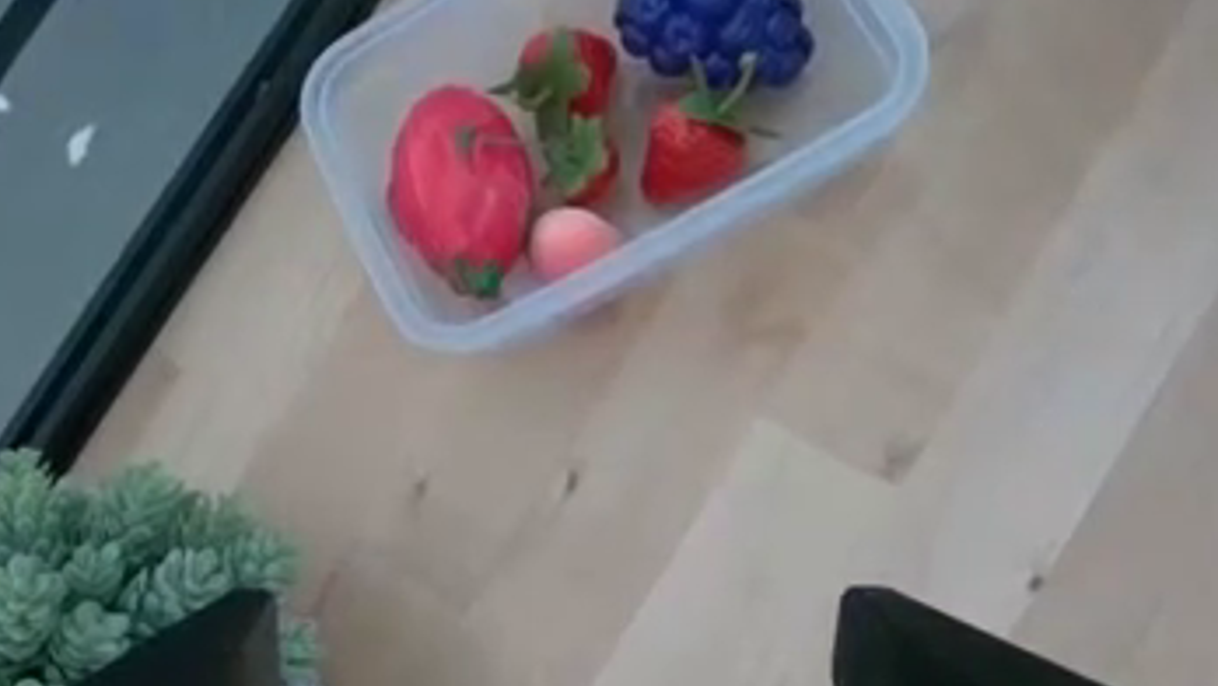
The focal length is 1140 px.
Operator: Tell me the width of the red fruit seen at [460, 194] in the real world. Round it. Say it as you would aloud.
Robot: two inches
